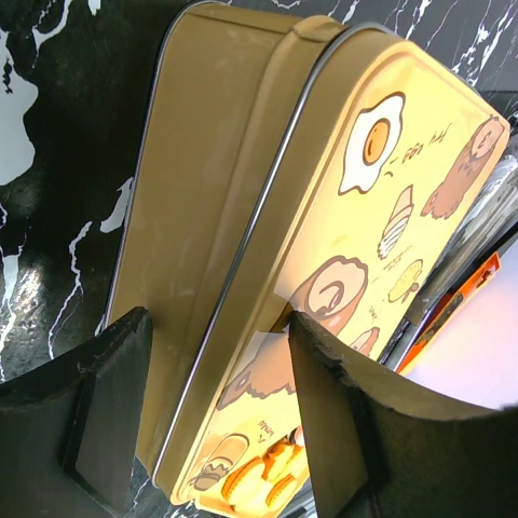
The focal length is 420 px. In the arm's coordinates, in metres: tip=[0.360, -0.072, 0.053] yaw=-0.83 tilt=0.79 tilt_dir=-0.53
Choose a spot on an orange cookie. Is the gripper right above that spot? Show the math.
Orange cookie: pixel (243, 482)
Where the gripper would land: (221, 317)
Error right in the image ≈ 0.059 m
Error up in the image ≈ -0.268 m
Image right, in the arm's axes = (cos(yaw), sin(yaw)) = (cos(-0.83), sin(-0.83)) = (0.675, -0.738)
Image up, in the arm's axes = (-sin(yaw), cos(yaw)) = (0.738, 0.675)
Move = error right × image right + error up × image up = 0.059 × (0.675, -0.738) + (-0.268) × (0.738, 0.675) = (-0.158, -0.224) m
Goal = tip + move = (0.360, -0.072) + (-0.158, -0.224) = (0.202, -0.296) m
Length of the move = √((-0.158)² + (-0.224)²) = 0.274 m
Lined up (within 0.02 m)? 0.274 ≥ 0.02, so no
